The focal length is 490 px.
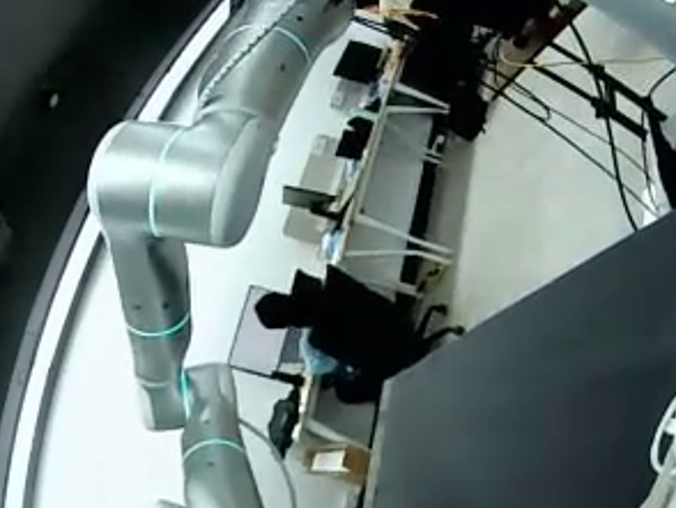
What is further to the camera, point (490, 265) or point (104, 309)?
point (104, 309)

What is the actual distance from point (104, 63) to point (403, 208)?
9.516 feet

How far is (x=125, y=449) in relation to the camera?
2889 millimetres

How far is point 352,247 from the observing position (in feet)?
11.99

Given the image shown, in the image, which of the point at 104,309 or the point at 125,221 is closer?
the point at 125,221

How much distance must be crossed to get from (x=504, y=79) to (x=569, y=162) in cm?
122.5

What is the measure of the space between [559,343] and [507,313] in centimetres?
15.9

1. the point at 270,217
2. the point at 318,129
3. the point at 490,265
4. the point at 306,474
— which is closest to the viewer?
the point at 490,265

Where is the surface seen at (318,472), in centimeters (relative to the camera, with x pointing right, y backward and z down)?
(-16.4, -295.3, 140.8)

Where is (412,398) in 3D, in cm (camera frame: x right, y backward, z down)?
(15.0, -94.8, 29.4)

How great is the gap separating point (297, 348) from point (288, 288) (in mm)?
525

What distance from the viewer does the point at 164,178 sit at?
1.499ft

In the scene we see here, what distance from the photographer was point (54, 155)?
3.17m

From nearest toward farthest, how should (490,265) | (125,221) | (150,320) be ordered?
(125,221)
(150,320)
(490,265)

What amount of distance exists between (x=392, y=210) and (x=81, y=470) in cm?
312.4

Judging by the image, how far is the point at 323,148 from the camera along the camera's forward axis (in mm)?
4118

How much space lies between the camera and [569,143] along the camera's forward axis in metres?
2.17

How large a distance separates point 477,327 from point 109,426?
3003mm

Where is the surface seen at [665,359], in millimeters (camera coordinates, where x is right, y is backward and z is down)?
(281, -343, 81)

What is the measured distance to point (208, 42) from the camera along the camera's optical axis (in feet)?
13.70

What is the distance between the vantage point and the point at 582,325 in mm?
483

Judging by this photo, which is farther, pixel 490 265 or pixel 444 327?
pixel 444 327

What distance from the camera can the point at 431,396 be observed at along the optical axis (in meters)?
0.85
